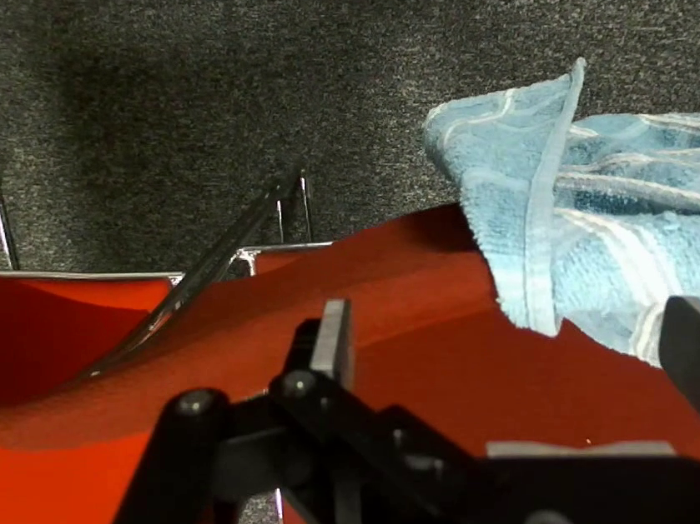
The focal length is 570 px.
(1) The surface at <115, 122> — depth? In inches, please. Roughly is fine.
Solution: 37 in
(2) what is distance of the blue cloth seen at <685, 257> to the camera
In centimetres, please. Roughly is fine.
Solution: 17 cm
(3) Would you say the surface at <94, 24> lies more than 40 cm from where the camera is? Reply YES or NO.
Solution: YES
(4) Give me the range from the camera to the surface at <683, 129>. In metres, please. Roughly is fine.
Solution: 0.42 m
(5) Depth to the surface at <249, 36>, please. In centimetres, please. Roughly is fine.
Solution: 89 cm
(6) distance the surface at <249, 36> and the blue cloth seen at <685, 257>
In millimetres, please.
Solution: 836 mm
